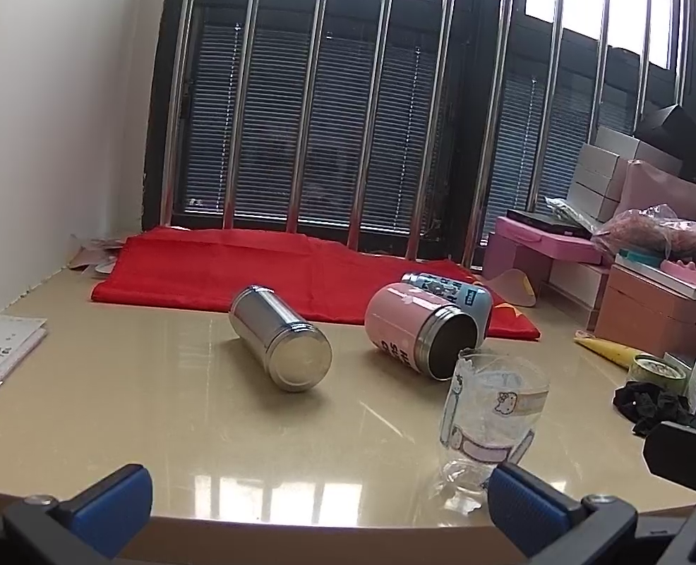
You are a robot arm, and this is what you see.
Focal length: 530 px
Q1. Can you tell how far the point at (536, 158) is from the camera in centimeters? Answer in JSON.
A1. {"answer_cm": 114.8}

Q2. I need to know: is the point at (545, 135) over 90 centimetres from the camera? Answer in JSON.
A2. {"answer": true}

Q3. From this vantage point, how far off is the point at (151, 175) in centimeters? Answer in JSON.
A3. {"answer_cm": 111.2}

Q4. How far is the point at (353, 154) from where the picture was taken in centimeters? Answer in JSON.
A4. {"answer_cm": 112.6}

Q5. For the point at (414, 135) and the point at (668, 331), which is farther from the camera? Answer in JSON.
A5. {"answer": "point at (414, 135)"}

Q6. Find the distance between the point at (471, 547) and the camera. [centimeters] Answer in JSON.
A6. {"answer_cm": 33.0}

